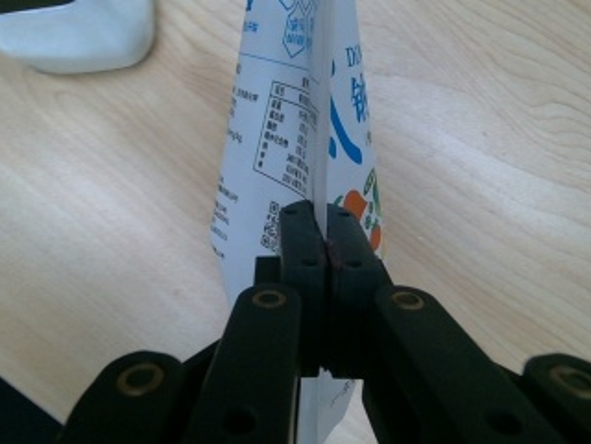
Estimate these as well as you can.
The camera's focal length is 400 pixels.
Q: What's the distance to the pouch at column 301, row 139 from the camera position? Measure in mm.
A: Roughly 128 mm.
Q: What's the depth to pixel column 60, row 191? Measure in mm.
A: Roughly 204 mm.
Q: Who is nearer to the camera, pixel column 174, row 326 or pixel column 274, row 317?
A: Pixel column 274, row 317.
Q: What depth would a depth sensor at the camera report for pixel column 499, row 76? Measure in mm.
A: Roughly 208 mm.
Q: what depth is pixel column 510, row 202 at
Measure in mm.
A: Roughly 211 mm.
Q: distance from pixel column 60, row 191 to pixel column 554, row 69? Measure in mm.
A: Roughly 263 mm.
